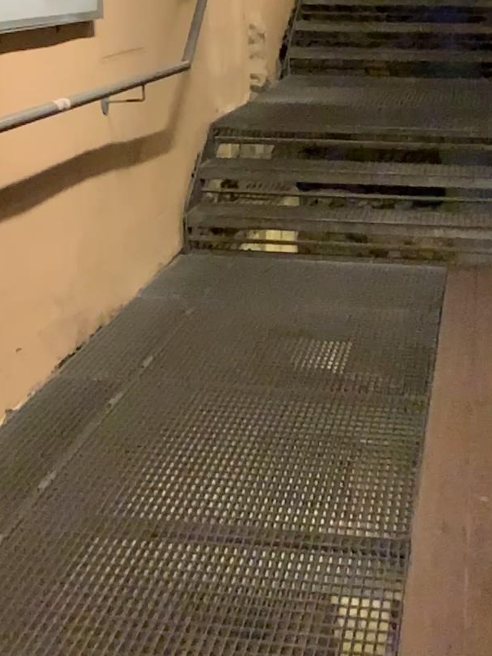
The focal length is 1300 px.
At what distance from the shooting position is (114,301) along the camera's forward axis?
494cm

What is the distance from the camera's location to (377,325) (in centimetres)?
471

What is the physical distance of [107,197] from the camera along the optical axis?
15.7 ft

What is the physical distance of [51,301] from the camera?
14.2 ft

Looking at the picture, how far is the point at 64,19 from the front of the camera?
13.7 feet

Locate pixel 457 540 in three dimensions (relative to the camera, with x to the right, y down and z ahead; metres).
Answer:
(0.49, 0.48, 3.07)

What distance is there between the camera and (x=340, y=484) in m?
3.39

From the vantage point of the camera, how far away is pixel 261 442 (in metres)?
3.67

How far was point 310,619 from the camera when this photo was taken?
8.95ft

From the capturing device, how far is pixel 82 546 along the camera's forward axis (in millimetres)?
3039
